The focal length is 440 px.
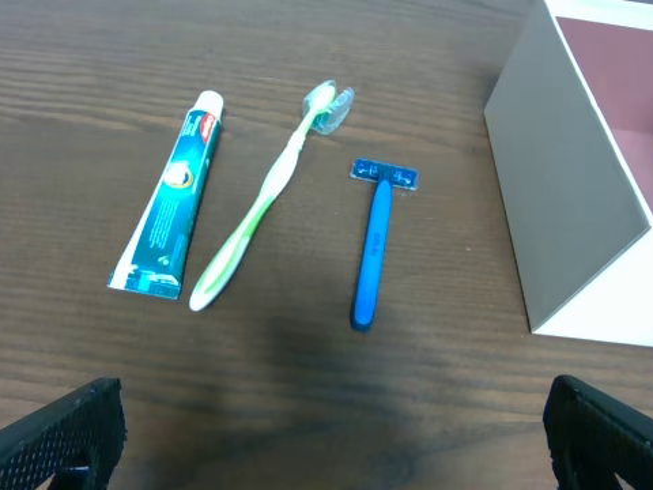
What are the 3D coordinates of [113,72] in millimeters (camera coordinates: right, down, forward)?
(-157, -127, 324)

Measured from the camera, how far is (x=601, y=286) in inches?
7.49

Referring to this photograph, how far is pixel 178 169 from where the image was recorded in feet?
0.819

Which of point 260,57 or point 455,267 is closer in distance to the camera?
point 455,267

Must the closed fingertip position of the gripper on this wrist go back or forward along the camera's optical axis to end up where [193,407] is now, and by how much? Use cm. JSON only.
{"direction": "forward", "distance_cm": 9.9}

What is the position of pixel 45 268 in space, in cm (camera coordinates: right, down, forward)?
(-14.5, 1.2, 22.5)

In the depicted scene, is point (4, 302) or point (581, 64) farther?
point (581, 64)

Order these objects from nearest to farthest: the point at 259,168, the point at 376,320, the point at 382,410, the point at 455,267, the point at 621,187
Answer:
1. the point at 621,187
2. the point at 382,410
3. the point at 376,320
4. the point at 455,267
5. the point at 259,168

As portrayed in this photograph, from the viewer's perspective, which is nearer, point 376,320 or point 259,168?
point 376,320

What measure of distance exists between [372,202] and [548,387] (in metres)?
0.140

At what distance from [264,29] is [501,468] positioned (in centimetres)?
36.5

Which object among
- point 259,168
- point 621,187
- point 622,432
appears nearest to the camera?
point 622,432

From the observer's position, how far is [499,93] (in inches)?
12.03

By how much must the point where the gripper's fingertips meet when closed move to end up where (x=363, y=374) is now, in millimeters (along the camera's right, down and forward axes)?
(19, 28, 116)

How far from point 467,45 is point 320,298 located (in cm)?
29.8

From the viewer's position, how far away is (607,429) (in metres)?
0.071

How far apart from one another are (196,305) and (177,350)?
0.023 metres

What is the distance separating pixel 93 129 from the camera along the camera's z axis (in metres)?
0.287

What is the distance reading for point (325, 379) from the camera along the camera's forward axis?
0.208 m

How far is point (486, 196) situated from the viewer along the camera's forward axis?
289 millimetres

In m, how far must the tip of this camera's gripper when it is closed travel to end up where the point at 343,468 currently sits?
0.110

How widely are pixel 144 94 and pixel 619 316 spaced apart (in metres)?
0.322

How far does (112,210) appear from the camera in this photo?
25.1cm

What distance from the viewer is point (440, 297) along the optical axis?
24.1cm

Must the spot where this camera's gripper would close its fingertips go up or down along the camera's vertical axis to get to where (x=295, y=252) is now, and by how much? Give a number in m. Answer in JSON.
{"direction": "up", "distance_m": 0.030}

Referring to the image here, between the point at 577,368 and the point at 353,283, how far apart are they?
122mm

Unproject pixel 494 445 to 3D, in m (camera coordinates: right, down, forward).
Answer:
(0.076, 0.091, 0.198)
